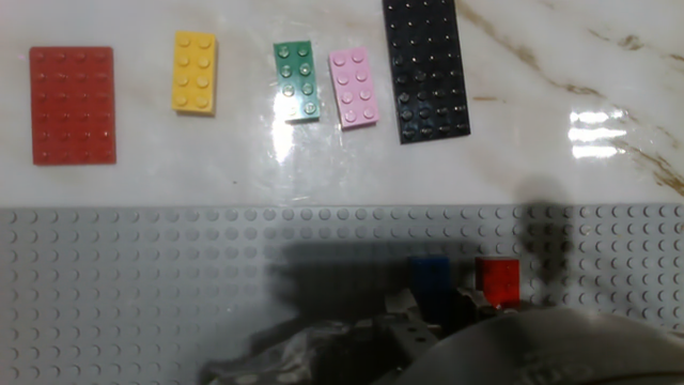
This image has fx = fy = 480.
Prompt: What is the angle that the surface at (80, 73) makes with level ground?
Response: 2 deg

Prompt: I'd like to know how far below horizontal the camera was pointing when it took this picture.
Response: 84 deg

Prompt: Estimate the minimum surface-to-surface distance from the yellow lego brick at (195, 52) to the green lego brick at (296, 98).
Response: 0.9 inches

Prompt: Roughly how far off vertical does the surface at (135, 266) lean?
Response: 90 deg

